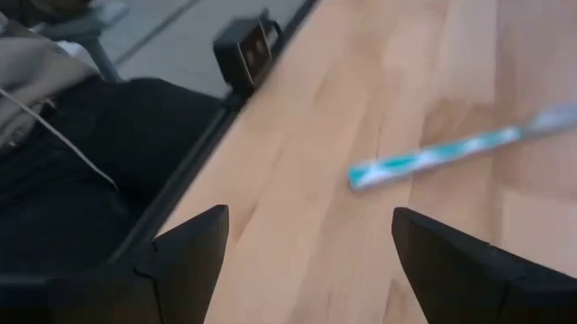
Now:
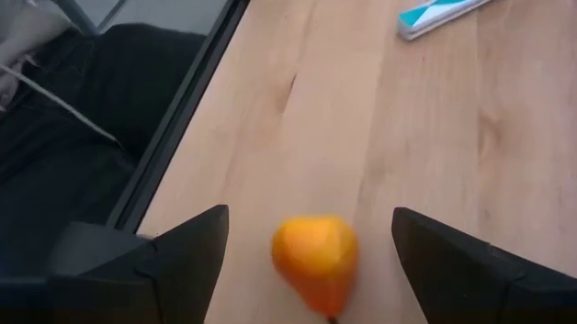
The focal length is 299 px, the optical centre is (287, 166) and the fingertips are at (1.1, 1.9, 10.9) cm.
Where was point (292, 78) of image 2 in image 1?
[254, 205]
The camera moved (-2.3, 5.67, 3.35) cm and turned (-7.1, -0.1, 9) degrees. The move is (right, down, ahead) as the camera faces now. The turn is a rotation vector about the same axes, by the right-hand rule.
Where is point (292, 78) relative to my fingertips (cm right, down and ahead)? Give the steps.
Same point in image 1: (254, 205)
Lens distortion: small
Without the rotation = (254, 205) rotated by (7.1, 0.1, -9) degrees = (258, 172)
Parallax in y = 172 − 78 = 94 px
Pixels from centre = 172 − 166 = 6 px
Depth = (focal length × move down − pixels from centre × move ahead) / parallax = (299 × 5.67 − 6 × 3.35) / 94 = (1695.33 − 20.1) / 94 = 1675.23 / 94 = 17.8 cm
Right of the camera = (x − centre x) × depth / focal length = (292 − 287) × 17.8 / 299 = 0.3 cm
Down from the camera = (y − centre y) × depth / focal length = (78 − 166) × 17.8 / 299 = -5.2 cm
From the fingertips = (right, down, depth) − fingertips = (0.3, -5.2, 17.8) − (1.1, 1.9, 10.9) = (-0.8, -7.1, 6.9) cm
Between the fingers? no
